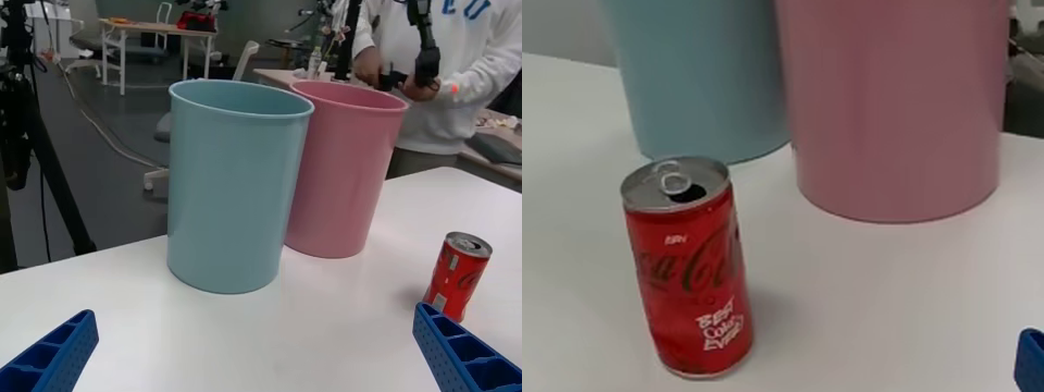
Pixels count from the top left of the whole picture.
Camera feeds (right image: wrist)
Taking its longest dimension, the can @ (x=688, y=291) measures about 11.1 centimeters.
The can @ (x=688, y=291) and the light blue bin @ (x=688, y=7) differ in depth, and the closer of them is the can.
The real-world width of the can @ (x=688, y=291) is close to 5.2 centimeters.
